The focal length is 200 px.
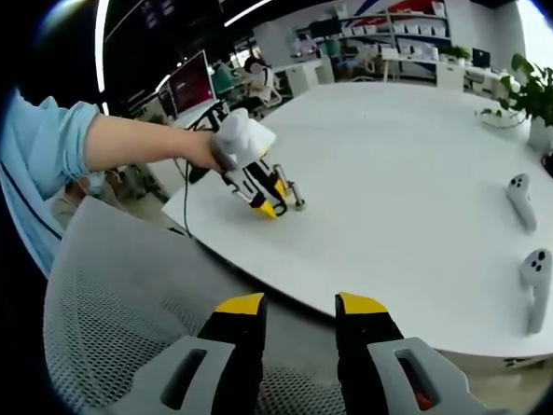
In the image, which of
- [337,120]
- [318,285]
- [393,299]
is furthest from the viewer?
[337,120]

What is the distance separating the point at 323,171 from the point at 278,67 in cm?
425.8

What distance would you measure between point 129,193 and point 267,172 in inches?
177.98

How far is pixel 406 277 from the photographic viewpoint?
0.683 ft

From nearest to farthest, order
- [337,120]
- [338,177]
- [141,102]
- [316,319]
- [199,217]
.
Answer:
1. [316,319]
2. [338,177]
3. [199,217]
4. [337,120]
5. [141,102]

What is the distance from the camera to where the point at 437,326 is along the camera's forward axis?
5.62 inches

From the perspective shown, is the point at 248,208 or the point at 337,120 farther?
the point at 337,120

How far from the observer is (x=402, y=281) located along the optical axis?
0.680 feet

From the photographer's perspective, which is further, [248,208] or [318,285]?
[248,208]

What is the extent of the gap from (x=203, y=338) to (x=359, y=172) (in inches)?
15.81

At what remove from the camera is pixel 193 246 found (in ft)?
1.28

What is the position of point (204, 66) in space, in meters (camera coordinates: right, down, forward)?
(-0.307, -0.573, 0.618)

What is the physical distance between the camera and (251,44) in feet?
13.87

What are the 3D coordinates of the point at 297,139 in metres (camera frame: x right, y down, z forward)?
(0.065, -0.212, 0.586)

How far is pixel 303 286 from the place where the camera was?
26.0cm

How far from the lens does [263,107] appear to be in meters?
2.40

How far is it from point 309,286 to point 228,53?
19.302ft

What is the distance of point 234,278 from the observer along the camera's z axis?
32.9 cm

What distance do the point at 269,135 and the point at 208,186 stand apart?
362mm

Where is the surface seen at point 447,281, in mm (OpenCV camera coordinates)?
(224, 99, 174)

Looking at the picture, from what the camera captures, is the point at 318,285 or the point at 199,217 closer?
the point at 318,285

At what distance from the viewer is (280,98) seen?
247.9cm

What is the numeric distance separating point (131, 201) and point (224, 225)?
4057 millimetres
